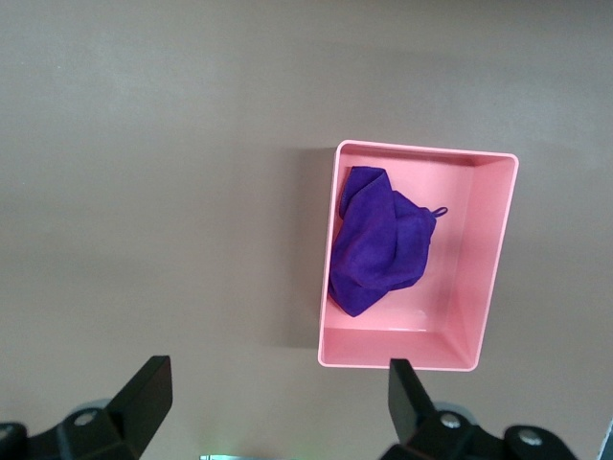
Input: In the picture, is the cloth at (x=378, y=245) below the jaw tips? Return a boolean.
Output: False
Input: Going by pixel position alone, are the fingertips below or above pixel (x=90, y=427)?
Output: Above
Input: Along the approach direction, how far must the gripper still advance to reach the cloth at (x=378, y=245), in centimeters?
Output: 40.6 centimeters
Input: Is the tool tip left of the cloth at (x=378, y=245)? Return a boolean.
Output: True
